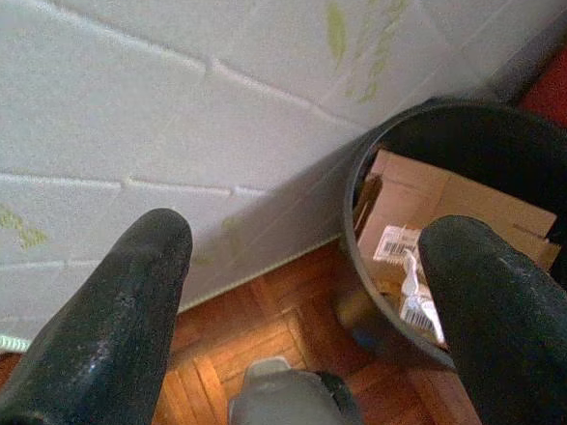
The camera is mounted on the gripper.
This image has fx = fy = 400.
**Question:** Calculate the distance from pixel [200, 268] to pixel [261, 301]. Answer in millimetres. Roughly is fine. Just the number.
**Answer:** 159

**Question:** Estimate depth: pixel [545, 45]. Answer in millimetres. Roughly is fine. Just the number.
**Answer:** 442

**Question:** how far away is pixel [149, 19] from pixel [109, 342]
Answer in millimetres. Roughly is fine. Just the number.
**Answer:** 177

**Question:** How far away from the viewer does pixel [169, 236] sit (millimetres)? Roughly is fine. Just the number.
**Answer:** 88

